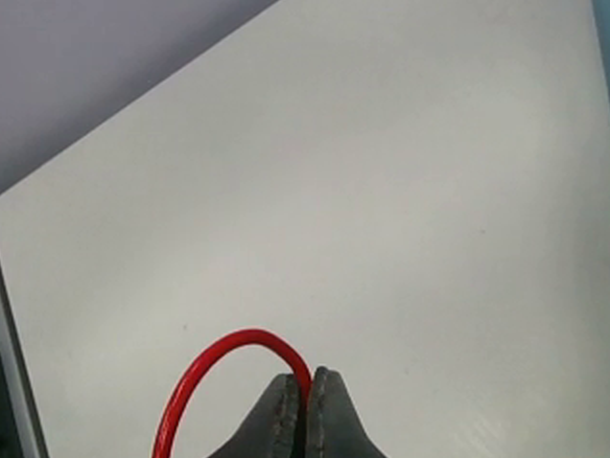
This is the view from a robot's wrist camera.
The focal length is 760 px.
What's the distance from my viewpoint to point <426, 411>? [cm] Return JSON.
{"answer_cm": 36.2}

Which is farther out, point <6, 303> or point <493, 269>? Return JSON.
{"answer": "point <6, 303>"}

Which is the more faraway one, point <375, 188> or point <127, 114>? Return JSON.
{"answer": "point <127, 114>"}

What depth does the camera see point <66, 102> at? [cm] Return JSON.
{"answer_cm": 65.6}

